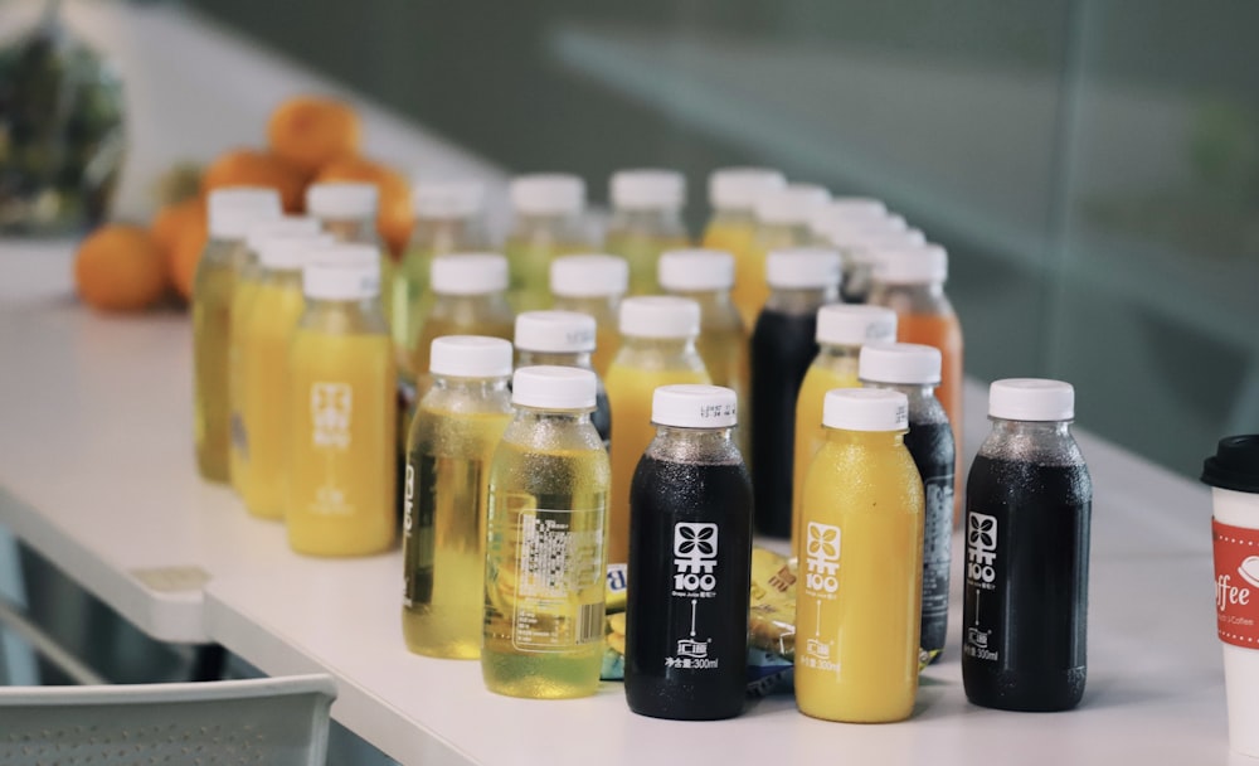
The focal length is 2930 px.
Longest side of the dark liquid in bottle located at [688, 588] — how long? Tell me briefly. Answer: It's 0.12 m long.
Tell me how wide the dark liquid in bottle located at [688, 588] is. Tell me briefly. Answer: Maybe 0.06 m.
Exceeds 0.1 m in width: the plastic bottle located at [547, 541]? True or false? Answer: false
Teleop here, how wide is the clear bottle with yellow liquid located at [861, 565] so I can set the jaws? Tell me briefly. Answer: Somewhere near 0.06 m.
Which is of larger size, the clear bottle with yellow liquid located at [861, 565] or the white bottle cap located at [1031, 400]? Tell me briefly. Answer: The clear bottle with yellow liquid.
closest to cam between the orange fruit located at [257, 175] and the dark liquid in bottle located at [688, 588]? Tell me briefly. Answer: Closer: the dark liquid in bottle
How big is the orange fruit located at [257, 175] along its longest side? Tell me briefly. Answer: About 0.08 m.
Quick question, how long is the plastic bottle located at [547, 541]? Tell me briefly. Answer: Around 0.16 m, longest side.
